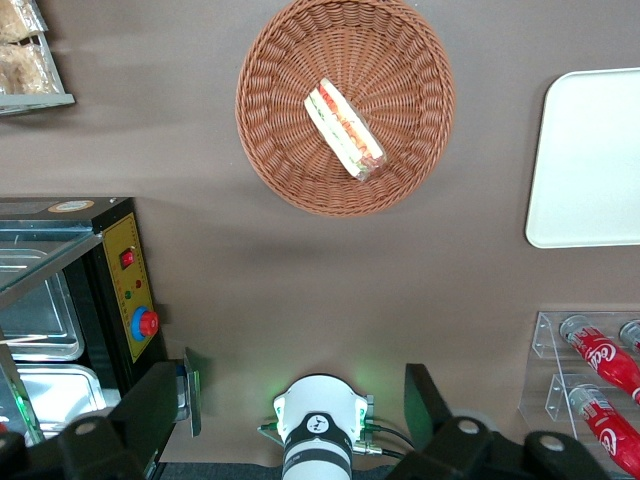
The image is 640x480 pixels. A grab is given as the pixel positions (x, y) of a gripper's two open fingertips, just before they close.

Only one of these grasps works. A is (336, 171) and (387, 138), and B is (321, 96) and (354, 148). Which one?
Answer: A

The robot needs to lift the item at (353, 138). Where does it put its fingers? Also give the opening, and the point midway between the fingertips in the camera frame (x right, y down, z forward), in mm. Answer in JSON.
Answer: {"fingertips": [[331, 160], [374, 125]], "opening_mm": 68, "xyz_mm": [38, -130, 492]}

